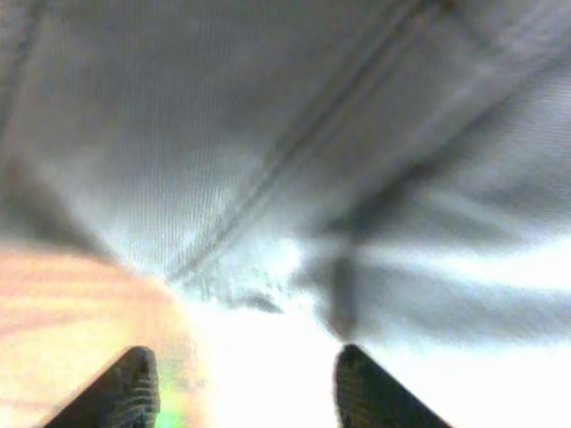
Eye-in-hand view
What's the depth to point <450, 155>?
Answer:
3.5 inches
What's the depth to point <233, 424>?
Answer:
7.0 inches
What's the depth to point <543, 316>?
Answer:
5.3 inches
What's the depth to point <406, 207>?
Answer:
3.9 inches
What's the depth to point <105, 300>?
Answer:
4.5 inches
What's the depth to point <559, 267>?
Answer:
4.6 inches
